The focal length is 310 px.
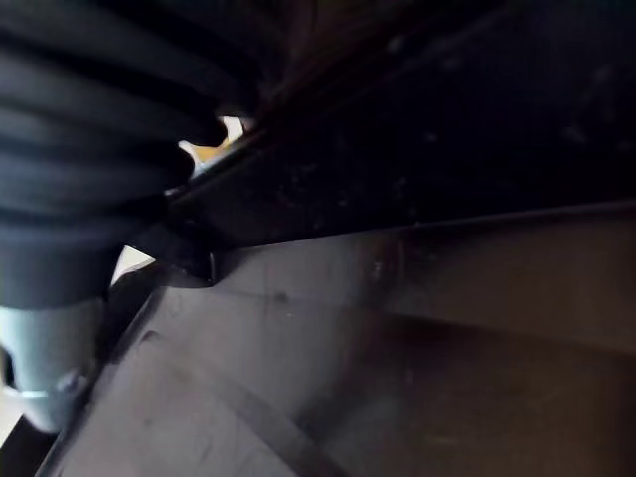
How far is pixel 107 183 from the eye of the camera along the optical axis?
6.6cm

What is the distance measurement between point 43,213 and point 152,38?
0.171 ft

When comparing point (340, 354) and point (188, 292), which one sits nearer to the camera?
point (340, 354)

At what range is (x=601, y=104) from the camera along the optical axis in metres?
0.045

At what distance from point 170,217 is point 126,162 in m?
0.074

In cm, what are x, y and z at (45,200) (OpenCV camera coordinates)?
(-6.0, -1.2, 7.3)

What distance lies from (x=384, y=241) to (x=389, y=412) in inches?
1.49

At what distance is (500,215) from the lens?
6.2cm

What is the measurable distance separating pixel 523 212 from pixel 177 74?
0.072 metres

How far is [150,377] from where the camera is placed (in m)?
0.120

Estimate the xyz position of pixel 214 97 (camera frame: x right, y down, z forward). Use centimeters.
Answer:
(-2.1, -3.7, 7.4)

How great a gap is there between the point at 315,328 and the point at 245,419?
0.031m

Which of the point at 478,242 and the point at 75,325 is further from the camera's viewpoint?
the point at 75,325

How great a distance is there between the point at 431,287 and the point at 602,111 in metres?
0.038

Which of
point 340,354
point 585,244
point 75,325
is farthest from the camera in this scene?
point 75,325

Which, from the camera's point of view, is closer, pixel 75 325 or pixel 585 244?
pixel 585 244

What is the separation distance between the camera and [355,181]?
8.0 cm

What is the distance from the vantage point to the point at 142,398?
12.0 cm

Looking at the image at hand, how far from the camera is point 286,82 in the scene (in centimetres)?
8.0

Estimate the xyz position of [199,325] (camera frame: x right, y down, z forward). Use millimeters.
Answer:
(-38, 27, 116)

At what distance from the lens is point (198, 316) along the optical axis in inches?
4.68

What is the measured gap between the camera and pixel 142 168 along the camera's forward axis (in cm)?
6.7

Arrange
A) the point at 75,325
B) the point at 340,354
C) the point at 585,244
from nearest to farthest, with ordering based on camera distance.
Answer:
1. the point at 585,244
2. the point at 340,354
3. the point at 75,325
